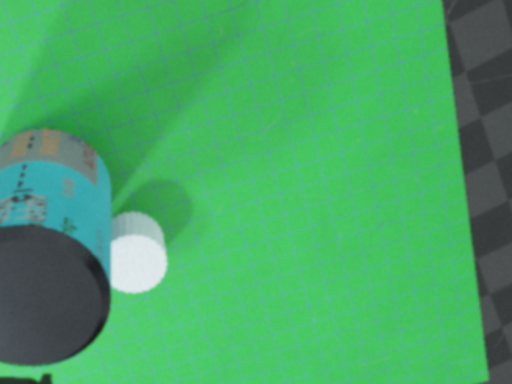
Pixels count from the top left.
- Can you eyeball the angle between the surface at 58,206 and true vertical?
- ~0°.
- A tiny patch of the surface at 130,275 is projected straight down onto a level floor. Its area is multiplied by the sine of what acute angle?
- ~90°.
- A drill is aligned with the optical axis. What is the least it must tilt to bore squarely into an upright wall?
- ~65°.
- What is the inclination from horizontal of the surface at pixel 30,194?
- ~90°.
